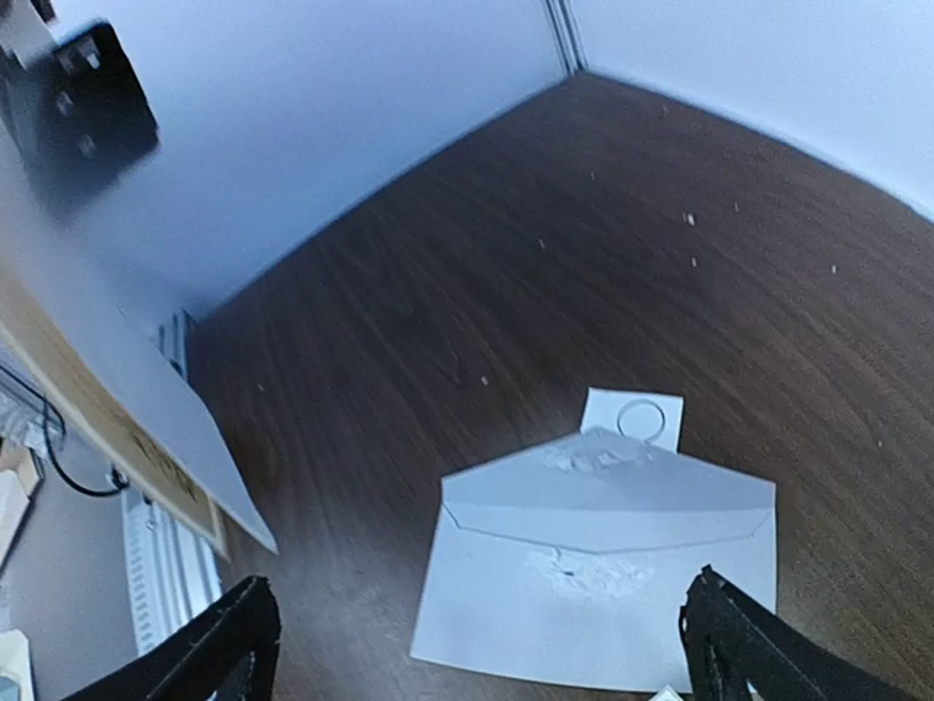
From the wrist camera's view, if the gripper slides left, is it moving toward or away from the round sticker at (635, 416)?
away from

Measuring the envelope at (599, 586)'s sideways offset from the gripper along the camera's right-to-left axis, is it positive or negative?
negative

